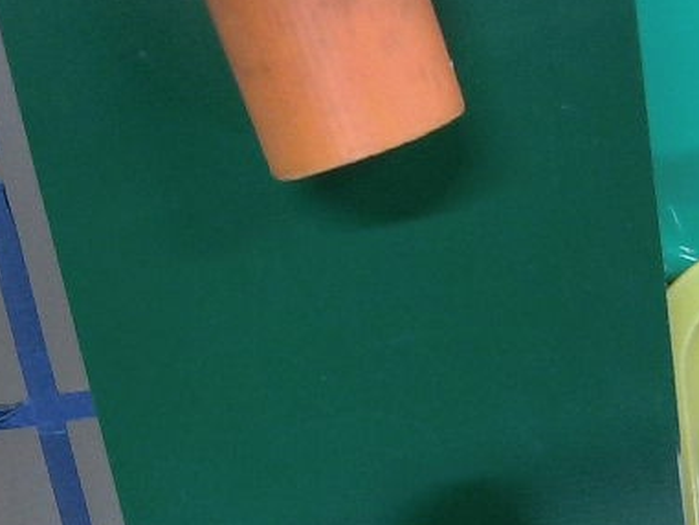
Can you tell me which is farther away, the surface at [531, 103] or the surface at [39, 417]? -> the surface at [39, 417]
Find the distance between the surface at [446, 520] and the surface at [309, 199]. Give it in inches. A rough figure will do. Spell it out. -> four inches
Along the viewing direction, how far away is the surface at [406, 432] in inches? A rough figure will do. Spell it out. -> nine inches
What's the range from the camera to the surface at [615, 131] in inches? A rough figure will do. Spell it out. -> eight inches
For the log: distance between the surface at [615, 131] and the surface at [39, 417] in inches? A rough figure will do. Spell it out. -> eight inches
